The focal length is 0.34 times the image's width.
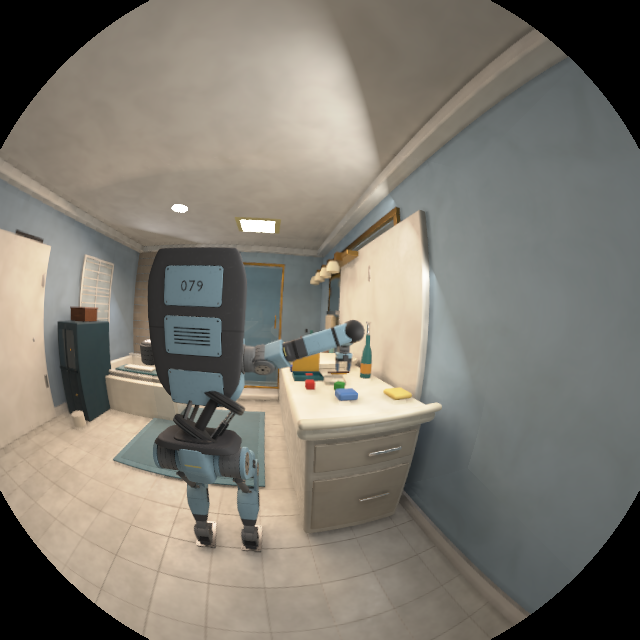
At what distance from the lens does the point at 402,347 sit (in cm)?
146.6

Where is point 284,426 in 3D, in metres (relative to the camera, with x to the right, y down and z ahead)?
(-0.402, 1.207, 2.254)

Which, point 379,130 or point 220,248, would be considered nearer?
point 220,248

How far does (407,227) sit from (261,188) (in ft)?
4.924

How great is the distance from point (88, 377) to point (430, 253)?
12.153ft

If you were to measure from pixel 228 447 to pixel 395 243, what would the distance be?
1694mm

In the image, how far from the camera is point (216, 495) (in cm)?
116.3

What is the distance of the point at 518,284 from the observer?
64.6cm

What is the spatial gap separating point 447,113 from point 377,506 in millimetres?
2419

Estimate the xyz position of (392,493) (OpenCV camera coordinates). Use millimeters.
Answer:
(460, 1102, 1027)

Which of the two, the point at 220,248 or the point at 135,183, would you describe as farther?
the point at 135,183

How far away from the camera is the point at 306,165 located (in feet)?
5.077

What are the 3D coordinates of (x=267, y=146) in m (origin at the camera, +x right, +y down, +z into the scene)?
(-0.404, -1.335, 1.276)

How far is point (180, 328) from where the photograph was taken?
0.726 m

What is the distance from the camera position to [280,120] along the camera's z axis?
1.005 meters

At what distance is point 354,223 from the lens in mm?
2494

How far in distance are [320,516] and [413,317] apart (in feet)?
4.591

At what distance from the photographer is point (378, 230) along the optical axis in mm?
1959

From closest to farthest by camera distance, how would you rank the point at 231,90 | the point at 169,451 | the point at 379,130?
the point at 169,451 < the point at 231,90 < the point at 379,130

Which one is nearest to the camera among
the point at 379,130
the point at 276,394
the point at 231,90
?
the point at 231,90

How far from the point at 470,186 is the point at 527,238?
0.473 meters

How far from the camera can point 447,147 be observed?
922mm

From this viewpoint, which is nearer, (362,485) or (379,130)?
(362,485)
